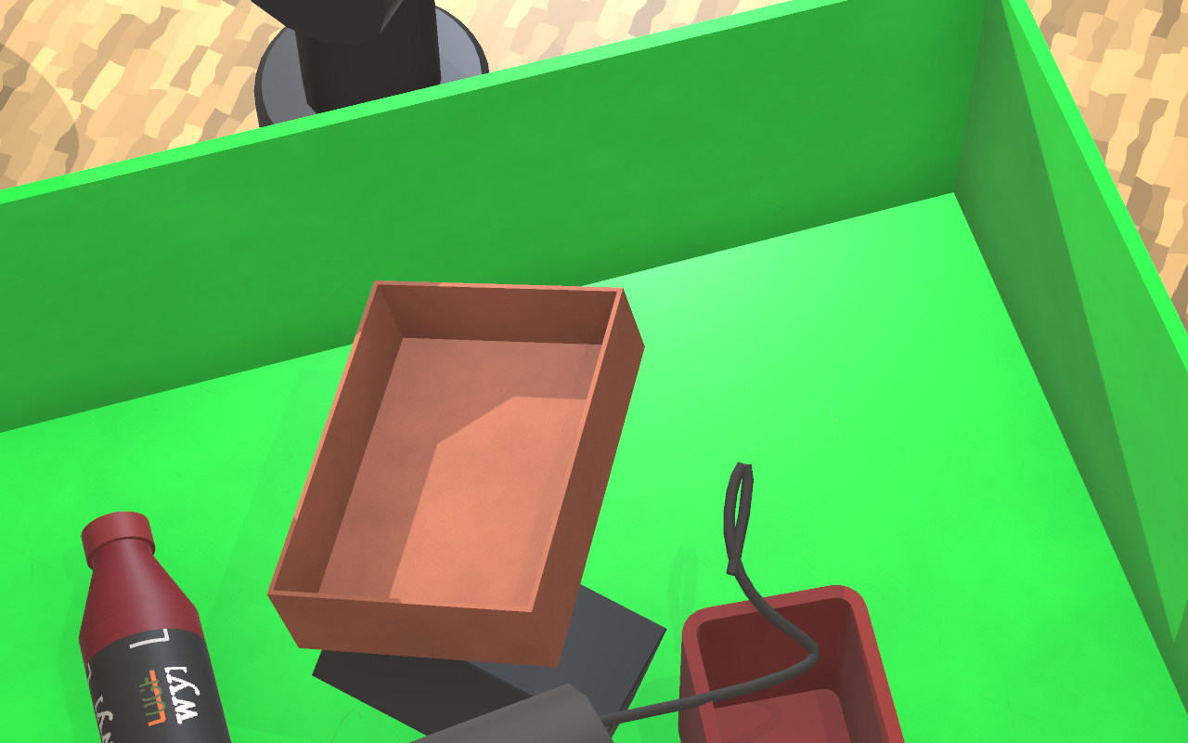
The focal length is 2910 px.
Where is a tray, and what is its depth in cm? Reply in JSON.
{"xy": [460, 473], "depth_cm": 119.1}
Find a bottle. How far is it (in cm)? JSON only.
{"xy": [144, 643], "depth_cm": 120.8}
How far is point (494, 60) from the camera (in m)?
1.44
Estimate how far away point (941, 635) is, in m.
1.27
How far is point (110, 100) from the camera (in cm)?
142.7
